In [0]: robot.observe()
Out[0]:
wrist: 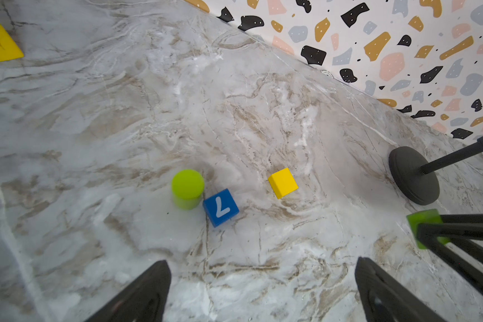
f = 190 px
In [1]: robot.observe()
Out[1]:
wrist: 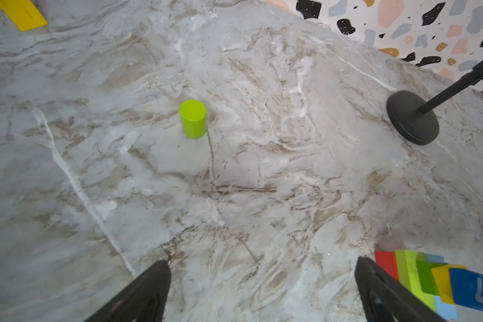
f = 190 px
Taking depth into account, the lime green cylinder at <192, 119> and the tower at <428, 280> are 30.5 cm apart.
